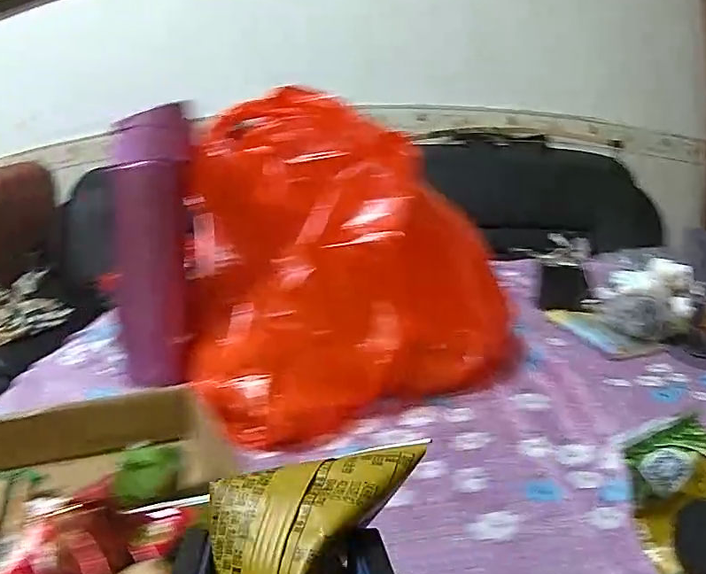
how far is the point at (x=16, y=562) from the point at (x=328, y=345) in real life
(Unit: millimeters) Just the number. 226
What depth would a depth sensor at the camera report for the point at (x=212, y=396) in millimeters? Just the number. 352
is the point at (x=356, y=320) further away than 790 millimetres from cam no
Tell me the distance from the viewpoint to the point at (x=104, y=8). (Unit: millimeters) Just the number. 1573
